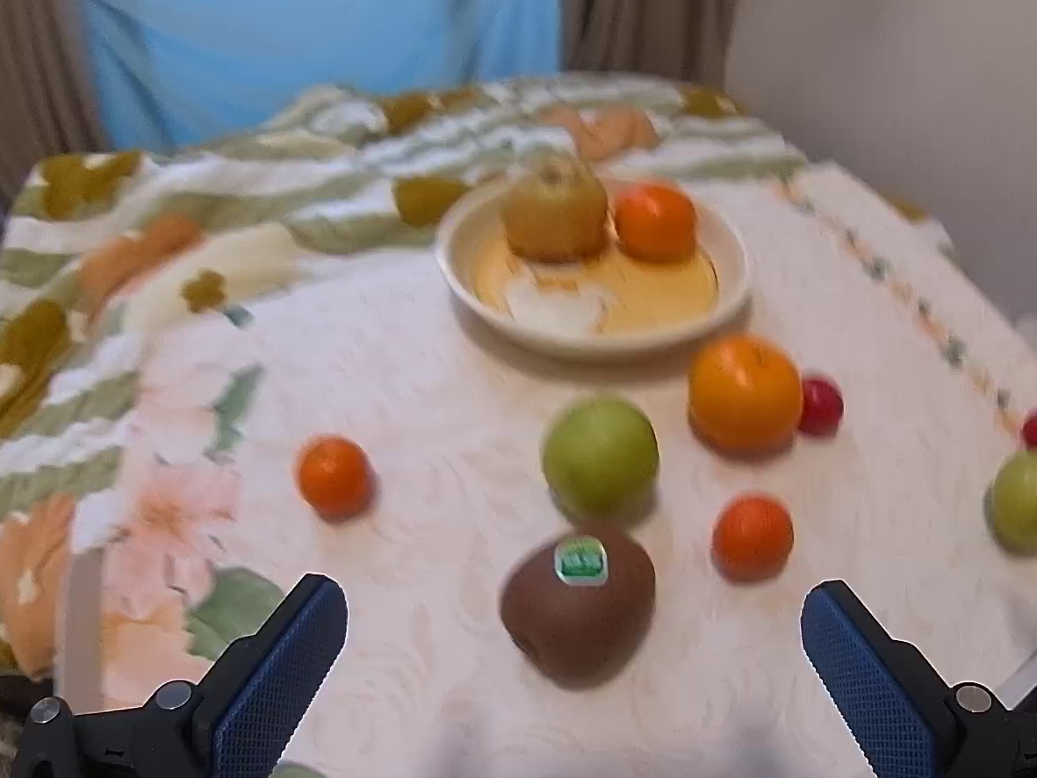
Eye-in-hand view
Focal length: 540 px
If this scene were split into depth-ordered layers for compositing, would the layer for the brown kiwi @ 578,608 sit above the layer for the red cherry tomato @ 822,414? -> yes
In a re-render with exponential distance fog, which would show weaker contrast, the brown kiwi or the red cherry tomato @ 822,414? -> the red cherry tomato
If the red cherry tomato @ 822,414 slid sideways at a constant speed, which way, right or left, would get it out of the photo sooner? -> right
A horizontal scan of the image sees the brown kiwi before the red cherry tomato @ 822,414. At which edge, left or right, does the scan finish? -> right
Which way should I push the brown kiwi to get it farther from the large orange @ 744,385: right or left, from the camera's view? -> left
Which half, bottom or top, does the large orange @ 744,385 occupy after the frame is given a three-quarter turn anticlockwise? -> bottom
